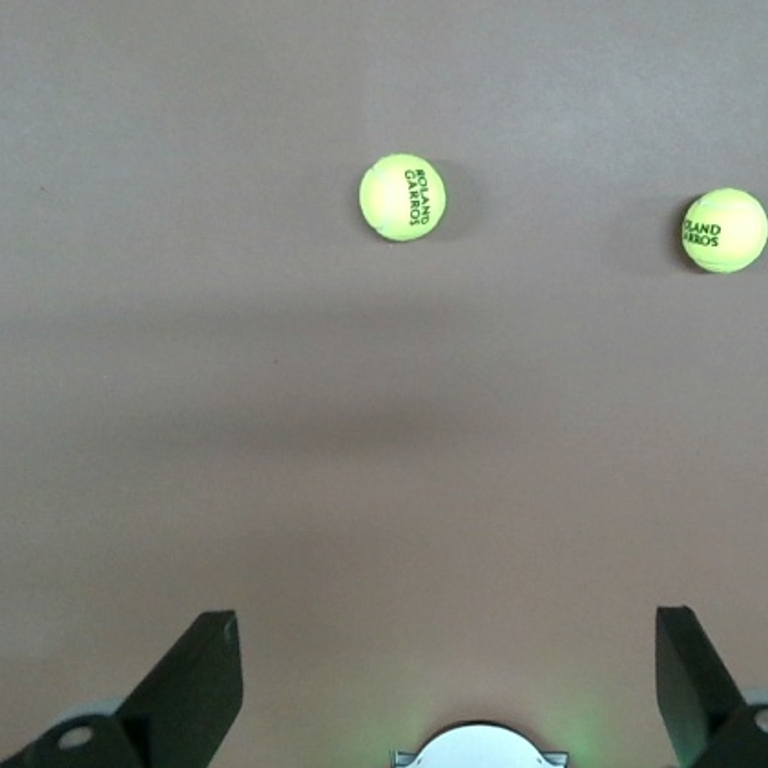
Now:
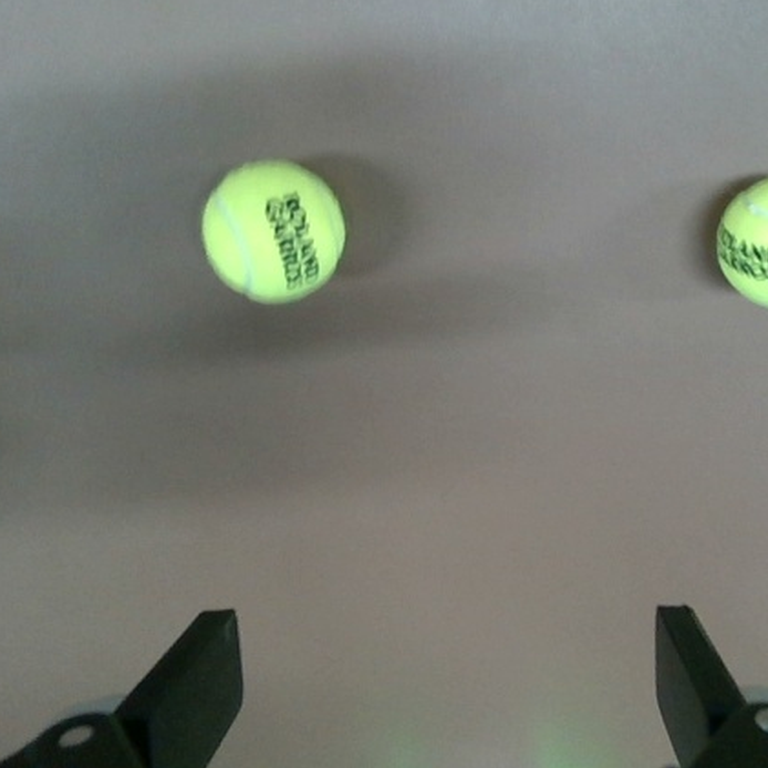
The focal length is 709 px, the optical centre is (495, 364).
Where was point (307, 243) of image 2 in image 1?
[425, 199]
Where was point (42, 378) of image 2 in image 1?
[224, 294]
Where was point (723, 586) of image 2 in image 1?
[689, 513]
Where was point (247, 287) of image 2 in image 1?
[382, 225]
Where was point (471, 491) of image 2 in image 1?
[505, 410]
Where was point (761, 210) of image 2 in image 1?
[707, 203]
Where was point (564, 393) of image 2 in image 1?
[577, 336]
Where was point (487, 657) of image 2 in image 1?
[504, 563]
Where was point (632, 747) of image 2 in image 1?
[615, 669]
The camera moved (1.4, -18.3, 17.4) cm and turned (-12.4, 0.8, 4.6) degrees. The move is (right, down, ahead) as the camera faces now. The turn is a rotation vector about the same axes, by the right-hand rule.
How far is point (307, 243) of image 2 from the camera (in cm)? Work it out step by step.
Match in image 1: (425, 199)
Lens distortion: small
With the camera's turn undone = (425, 199) rotated by (12.4, -0.8, -4.6) degrees = (389, 33)
Shift in y = 33 − 243 = -210 px
Pixels from centre = 33 − 364 = -331 px
Depth = (focal length × move down − pixels from centre × move ahead) / shift = (709 × (-18.3) − (-331) × 17.4) / (-210) = (-12974.7 − (-5759.4)) / (-210) = -7215.3 / (-210) = 34.4 cm
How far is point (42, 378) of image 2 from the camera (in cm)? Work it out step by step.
Match in image 1: (224, 294)
Lens distortion: small
With the camera's turn undone = (224, 294) rotated by (12.4, -0.8, -4.6) degrees = (189, 156)
Shift in y = 156 − 378 = -222 px
Pixels from centre = 156 − 364 = -208 px
Depth = (focal length × move down − pixels from centre × move ahead) / shift = (709 × (-18.3) − (-208) × 17.4) / (-222) = (-12974.7 − (-3619.2)) / (-222) = -9355.5 / (-222) = 42.1 cm
